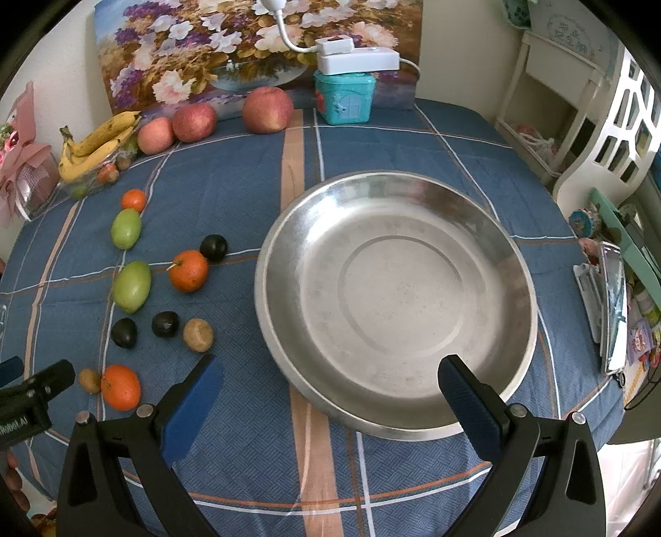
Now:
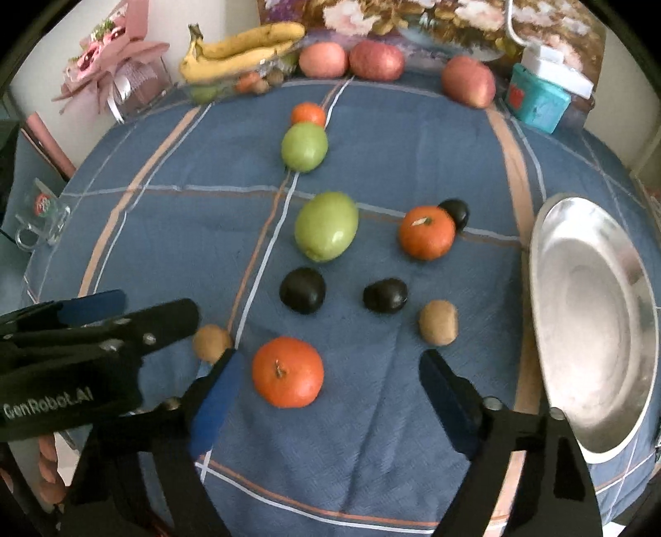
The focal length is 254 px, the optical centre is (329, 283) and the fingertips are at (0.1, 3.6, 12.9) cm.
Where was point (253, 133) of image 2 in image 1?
[105, 222]
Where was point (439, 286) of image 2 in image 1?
[205, 307]
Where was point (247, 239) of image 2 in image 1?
[101, 307]
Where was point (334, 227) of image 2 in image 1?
[132, 286]
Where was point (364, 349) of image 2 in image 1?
[161, 365]
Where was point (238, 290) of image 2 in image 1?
[100, 343]
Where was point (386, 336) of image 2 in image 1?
[172, 353]
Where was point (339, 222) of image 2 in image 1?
[135, 282]
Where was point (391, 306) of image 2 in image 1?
[164, 332]
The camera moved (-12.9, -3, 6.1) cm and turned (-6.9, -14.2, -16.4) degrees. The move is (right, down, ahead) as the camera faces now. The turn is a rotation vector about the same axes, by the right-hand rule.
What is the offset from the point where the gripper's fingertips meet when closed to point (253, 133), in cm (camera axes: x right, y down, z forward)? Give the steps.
In image 1: (105, 222)
Lens distortion: too large to triangulate
Estimated depth ≈ 24.1 cm
Right of the camera ≈ -8.6 cm
Down from the camera ≈ -17.0 cm
From the fingertips = (right, down, depth) - fingertips = (-8.6, -17.0, 24.1) - (0.1, 3.6, 12.9) = (-8.7, -20.6, 11.2) cm
Between the fingers? no
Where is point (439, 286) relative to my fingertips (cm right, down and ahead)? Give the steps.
In image 1: (205, 307)
Lens distortion: too large to triangulate
Estimated depth ≈ 16.0 cm
Right of the camera ≈ 7.4 cm
Down from the camera ≈ 0.2 cm
From the fingertips = (right, down, depth) - fingertips = (7.4, 0.2, 16.0) - (0.1, 3.6, 12.9) = (7.3, -3.4, 3.1) cm
Between the fingers? no
